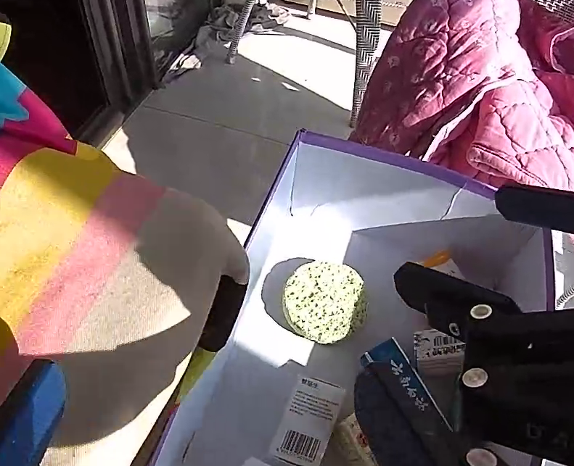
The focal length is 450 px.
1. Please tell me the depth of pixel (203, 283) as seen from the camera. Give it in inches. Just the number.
6.4
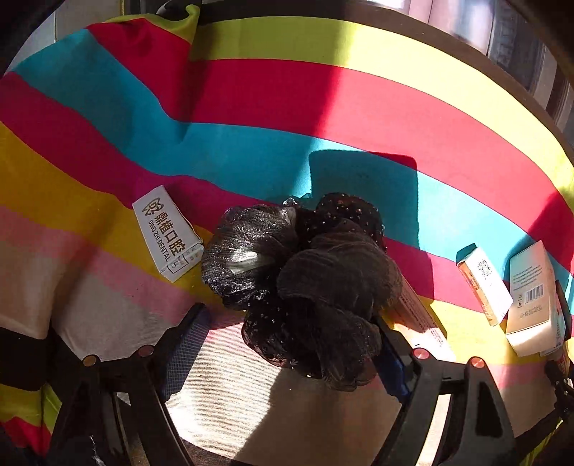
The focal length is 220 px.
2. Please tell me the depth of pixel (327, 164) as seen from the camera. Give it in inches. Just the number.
6.0
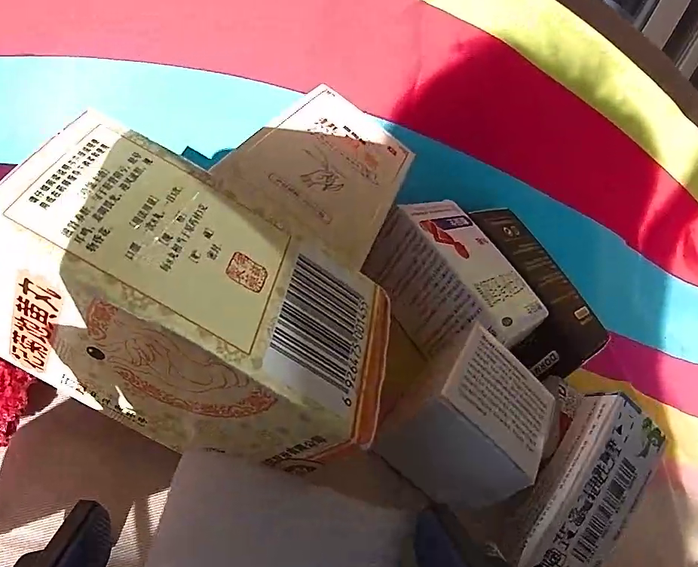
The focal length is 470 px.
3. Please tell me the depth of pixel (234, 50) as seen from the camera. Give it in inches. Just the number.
7.3
